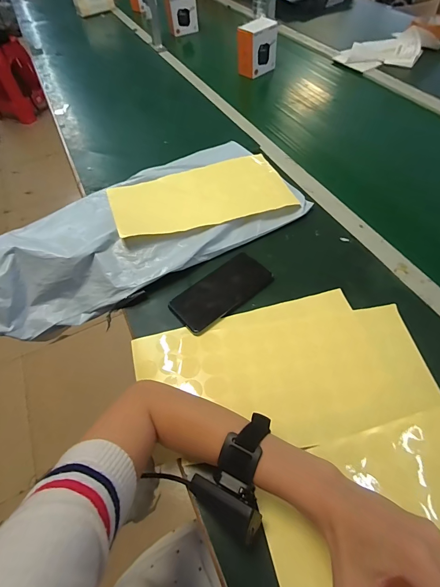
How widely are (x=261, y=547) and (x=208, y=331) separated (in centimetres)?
24.7

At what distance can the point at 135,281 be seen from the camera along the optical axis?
0.494 meters

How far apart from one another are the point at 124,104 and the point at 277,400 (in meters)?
0.943

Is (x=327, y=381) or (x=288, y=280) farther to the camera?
(x=288, y=280)

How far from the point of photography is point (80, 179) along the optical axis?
2.333 ft

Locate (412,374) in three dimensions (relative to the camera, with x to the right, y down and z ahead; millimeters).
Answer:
(231, 97, 388)

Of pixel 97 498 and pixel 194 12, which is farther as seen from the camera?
pixel 194 12

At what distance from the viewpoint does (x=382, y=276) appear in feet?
1.632

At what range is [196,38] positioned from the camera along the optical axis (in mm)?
1301

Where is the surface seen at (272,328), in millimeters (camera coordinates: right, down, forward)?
(74, 49, 454)

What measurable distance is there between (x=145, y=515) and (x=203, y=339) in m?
0.854

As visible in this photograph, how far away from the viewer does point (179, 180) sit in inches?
23.89

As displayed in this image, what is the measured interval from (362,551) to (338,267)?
0.374m

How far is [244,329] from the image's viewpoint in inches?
17.88

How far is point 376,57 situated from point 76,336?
4.754 ft

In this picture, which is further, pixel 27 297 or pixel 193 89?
pixel 193 89

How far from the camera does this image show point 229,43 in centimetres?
129.0

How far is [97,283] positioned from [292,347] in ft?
1.016

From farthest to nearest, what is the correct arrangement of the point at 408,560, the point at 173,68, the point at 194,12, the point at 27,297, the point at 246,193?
the point at 194,12
the point at 173,68
the point at 246,193
the point at 27,297
the point at 408,560

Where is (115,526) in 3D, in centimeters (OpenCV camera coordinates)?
(-7.4, 16.5, 22.8)

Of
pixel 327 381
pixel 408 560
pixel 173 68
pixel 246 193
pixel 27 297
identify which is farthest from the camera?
pixel 173 68

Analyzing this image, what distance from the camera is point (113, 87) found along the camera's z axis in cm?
104.0

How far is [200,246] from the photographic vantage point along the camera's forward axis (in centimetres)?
52.6
